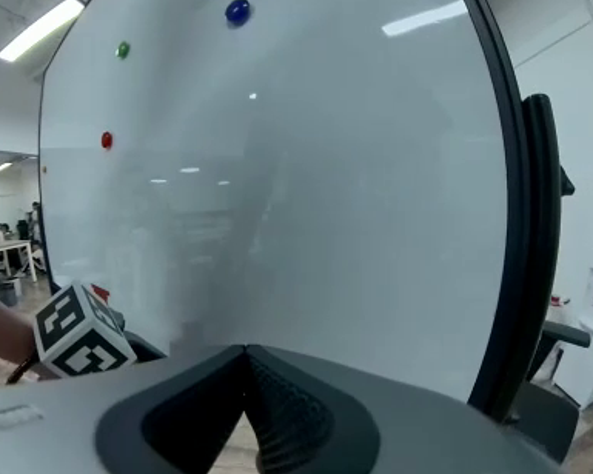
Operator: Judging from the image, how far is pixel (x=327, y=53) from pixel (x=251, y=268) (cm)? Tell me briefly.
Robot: approx 21.3 cm
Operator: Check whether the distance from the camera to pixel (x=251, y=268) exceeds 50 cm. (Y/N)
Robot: N
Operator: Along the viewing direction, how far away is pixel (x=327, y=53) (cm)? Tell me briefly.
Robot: Looks like 16.9 cm.
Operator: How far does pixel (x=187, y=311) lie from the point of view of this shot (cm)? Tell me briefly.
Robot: That's 28.6 cm.
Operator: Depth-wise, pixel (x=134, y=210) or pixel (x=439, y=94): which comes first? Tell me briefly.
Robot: pixel (x=439, y=94)
